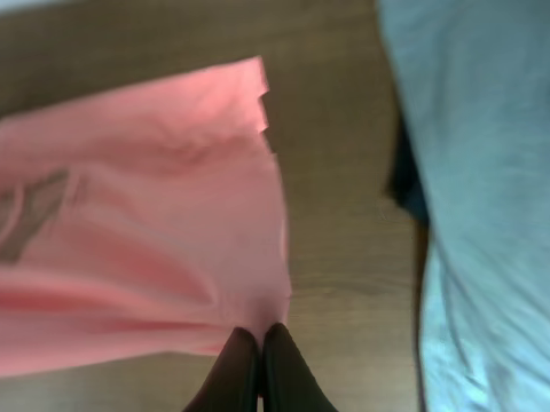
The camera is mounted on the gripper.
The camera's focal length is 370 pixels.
Q: What's the camera's distance to the spot at (33,108) in mm?
A: Close to 483 millimetres.
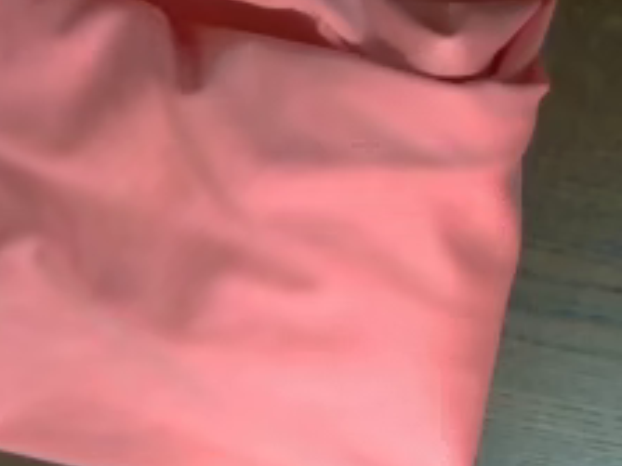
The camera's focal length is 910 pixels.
Q: What's the camera's distance to the spot at (79,453) in mm?
A: Close to 262 millimetres.
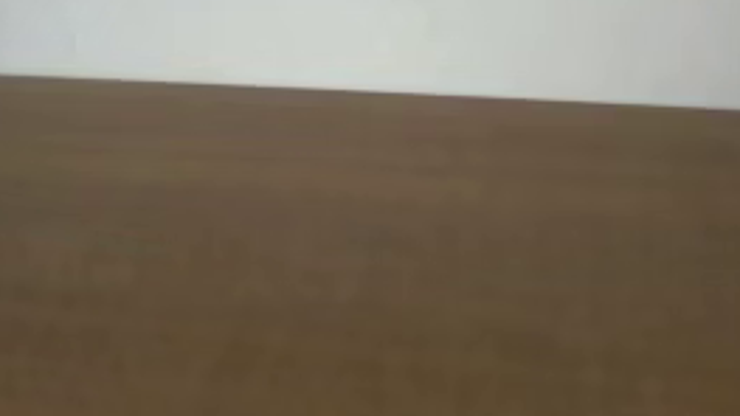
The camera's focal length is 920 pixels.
Q: What's the camera's distance to the spot at (395,313) in mm?
A: Close to 418 millimetres.
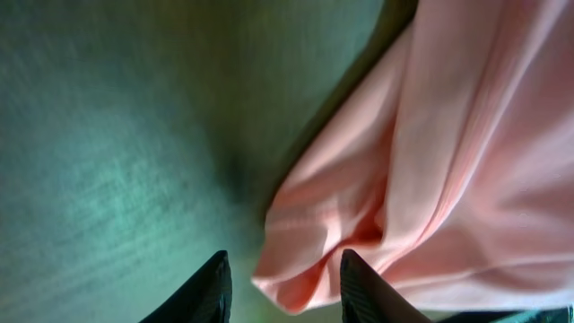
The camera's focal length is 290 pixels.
Q: What's the camera's distance to the spot at (132,289) in mm?
A: Close to 121 millimetres.
